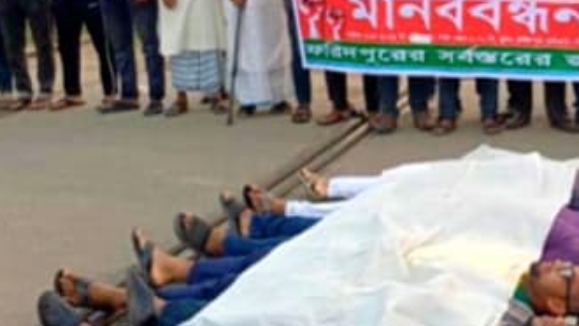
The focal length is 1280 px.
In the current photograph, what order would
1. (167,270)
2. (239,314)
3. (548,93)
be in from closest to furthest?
(239,314) < (167,270) < (548,93)

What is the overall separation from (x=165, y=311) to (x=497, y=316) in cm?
117

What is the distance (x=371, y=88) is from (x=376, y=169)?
1.66 meters

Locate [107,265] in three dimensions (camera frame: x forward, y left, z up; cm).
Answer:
(576, 79, -45)

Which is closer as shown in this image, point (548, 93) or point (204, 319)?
point (204, 319)

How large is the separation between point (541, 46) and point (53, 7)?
379 centimetres

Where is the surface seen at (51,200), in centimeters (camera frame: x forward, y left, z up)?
(693, 124, -20)

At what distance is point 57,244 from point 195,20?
3641mm

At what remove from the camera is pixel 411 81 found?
346 inches

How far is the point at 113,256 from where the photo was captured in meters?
5.89

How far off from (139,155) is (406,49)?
6.21 ft

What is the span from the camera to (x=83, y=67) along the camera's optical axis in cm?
1402

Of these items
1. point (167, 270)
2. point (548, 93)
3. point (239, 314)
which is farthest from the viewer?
point (548, 93)

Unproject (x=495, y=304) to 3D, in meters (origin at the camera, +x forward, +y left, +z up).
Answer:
(4.19, -0.68, -0.47)

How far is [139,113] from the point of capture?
378 inches

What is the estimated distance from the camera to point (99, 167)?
7724 millimetres

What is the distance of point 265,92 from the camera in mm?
9306

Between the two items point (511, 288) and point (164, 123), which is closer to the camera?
point (511, 288)

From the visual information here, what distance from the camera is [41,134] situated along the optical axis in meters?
8.92

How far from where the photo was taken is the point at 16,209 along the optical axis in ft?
22.1

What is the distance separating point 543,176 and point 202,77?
4.31m

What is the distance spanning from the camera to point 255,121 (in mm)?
9064

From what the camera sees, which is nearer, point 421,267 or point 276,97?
point 421,267
